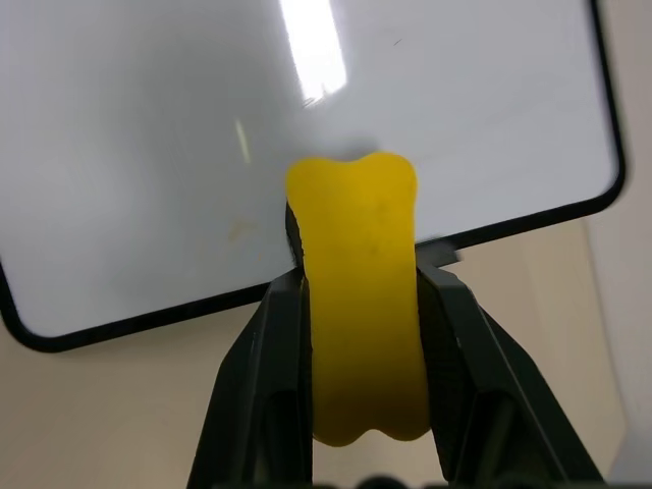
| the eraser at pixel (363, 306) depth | 82 mm |
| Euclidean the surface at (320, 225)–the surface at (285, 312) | 21 mm |
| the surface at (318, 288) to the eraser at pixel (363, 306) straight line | 10 mm |
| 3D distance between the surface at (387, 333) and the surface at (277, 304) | 23 mm |
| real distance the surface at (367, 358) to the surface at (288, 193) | 38 mm |
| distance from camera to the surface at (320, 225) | 87 mm |
